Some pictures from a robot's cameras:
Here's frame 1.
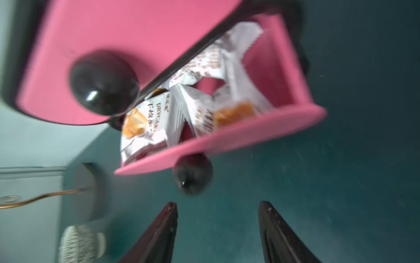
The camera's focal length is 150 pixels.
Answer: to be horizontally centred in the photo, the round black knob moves right.
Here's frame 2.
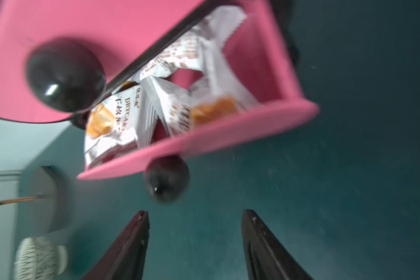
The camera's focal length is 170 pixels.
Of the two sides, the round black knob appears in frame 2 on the left.
